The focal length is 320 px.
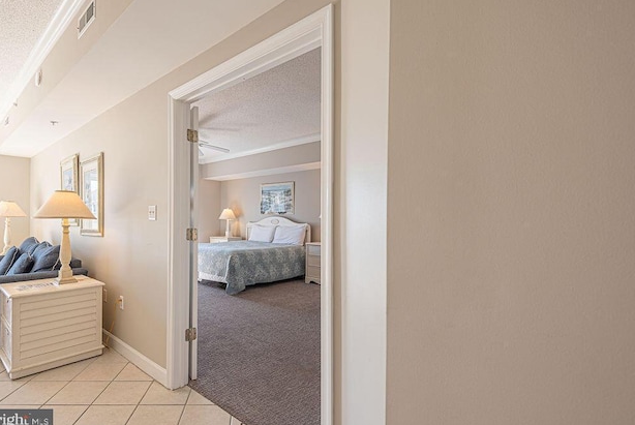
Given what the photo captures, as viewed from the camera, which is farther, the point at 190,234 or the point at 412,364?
the point at 190,234

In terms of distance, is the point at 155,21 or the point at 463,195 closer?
the point at 463,195

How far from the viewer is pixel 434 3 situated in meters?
0.66

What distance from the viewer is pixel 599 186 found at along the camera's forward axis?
0.51 m

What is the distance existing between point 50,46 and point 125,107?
830 millimetres

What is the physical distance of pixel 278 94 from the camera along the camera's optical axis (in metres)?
3.50

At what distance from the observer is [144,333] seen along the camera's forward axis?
2.53 m

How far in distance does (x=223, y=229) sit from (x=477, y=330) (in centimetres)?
818

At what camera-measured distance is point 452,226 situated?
2.07ft

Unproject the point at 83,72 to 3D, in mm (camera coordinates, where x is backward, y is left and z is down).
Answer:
(-2309, 1699, -1012)

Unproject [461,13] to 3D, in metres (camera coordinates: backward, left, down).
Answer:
(-0.63, -0.28, -0.38)

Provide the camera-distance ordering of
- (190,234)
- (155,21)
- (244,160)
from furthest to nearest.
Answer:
(244,160) → (190,234) → (155,21)

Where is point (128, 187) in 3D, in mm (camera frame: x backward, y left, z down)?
(-2746, 1621, -213)

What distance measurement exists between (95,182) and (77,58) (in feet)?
4.69

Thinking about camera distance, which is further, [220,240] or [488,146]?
[220,240]

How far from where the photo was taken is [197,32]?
5.96ft

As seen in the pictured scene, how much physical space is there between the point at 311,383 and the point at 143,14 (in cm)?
251

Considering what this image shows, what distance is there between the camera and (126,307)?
2.76 metres

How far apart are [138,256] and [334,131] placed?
2140 millimetres

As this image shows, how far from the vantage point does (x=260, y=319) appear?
12.4ft

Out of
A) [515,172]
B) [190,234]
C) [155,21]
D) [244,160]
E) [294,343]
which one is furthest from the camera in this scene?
[244,160]

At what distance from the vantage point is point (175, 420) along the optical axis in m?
1.90

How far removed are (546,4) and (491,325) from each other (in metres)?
0.56
